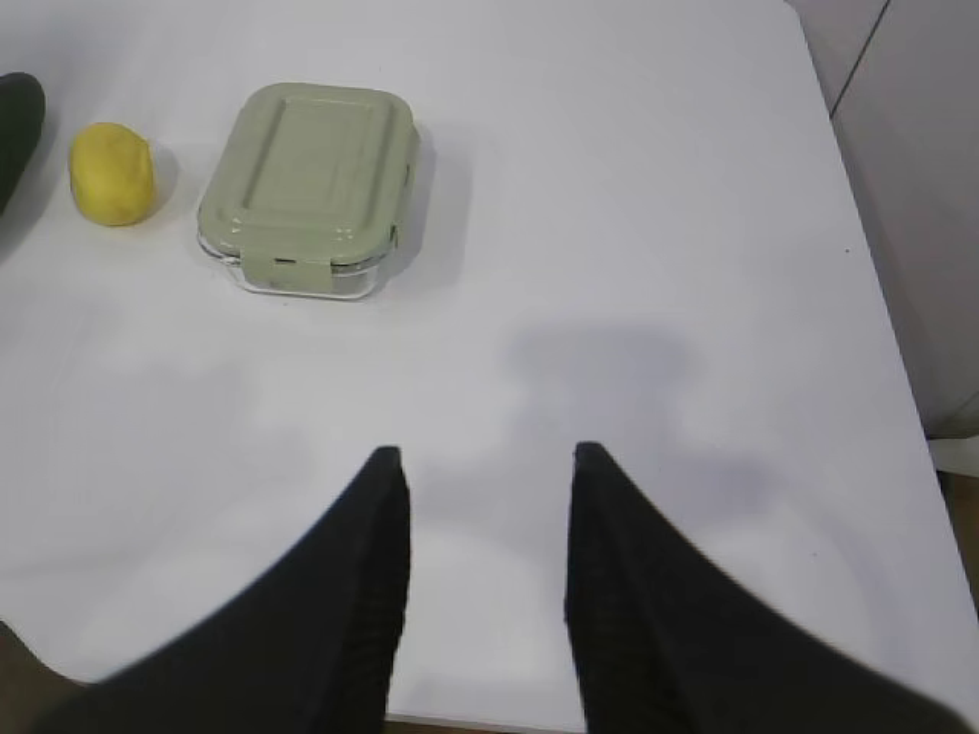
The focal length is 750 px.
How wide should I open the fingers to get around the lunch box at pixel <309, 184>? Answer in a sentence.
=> The real-world width of the lunch box at pixel <309, 184> is close to 107 millimetres.
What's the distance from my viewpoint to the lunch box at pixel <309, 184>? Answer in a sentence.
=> From the viewpoint of this photo, the lunch box at pixel <309, 184> is 412 millimetres away.
